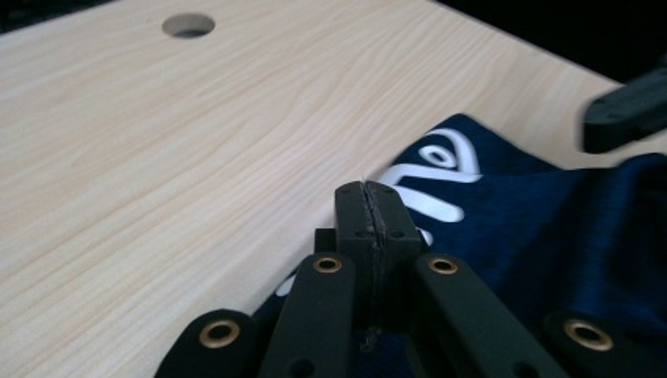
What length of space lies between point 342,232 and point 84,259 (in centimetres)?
17.6

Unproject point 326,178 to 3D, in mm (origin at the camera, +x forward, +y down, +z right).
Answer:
(237, -7, -5)

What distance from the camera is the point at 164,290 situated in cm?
18.1

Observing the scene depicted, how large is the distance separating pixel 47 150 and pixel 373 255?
254 millimetres

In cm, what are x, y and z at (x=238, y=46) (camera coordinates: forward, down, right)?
(32.0, -13.4, -9.0)

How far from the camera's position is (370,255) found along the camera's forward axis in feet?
0.263

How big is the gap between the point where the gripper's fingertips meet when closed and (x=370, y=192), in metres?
0.010

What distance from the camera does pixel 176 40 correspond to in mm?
318

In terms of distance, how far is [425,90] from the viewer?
308 mm

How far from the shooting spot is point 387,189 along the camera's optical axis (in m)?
0.108

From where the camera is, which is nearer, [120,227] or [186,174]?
[120,227]

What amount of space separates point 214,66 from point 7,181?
16.7 centimetres

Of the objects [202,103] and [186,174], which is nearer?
[186,174]

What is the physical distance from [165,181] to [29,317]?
0.096 m

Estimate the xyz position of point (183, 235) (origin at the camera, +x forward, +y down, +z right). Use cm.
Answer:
(20.1, 2.7, -8.9)

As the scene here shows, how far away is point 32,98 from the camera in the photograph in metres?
0.255

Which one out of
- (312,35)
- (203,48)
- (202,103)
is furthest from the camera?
(312,35)

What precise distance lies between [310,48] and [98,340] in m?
0.283

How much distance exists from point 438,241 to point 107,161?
0.217 m

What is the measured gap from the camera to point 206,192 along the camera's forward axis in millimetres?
220

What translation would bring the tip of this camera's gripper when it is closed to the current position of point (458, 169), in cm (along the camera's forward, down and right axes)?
(7.8, -1.9, 6.0)

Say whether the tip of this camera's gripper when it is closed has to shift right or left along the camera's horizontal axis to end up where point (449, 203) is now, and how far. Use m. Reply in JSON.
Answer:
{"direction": "right", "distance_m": 0.043}

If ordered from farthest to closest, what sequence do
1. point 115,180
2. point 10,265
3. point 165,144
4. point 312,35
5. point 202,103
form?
point 312,35 > point 202,103 > point 165,144 > point 115,180 > point 10,265

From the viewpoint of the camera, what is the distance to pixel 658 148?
289mm

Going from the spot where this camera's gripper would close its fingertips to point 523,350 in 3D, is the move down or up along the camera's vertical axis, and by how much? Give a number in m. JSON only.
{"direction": "down", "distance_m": 0.017}

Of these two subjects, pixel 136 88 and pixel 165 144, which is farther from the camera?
pixel 136 88

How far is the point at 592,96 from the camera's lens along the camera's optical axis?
1.079ft
